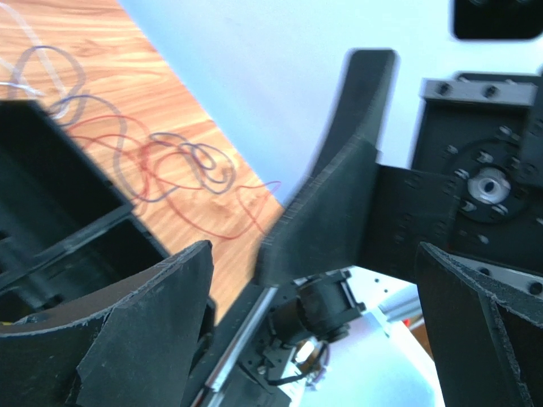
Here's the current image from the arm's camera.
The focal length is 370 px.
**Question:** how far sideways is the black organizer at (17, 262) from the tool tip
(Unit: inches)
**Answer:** left by 8.7 inches

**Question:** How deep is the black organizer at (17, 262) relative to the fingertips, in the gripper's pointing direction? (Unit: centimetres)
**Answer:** roughly 5.9 centimetres

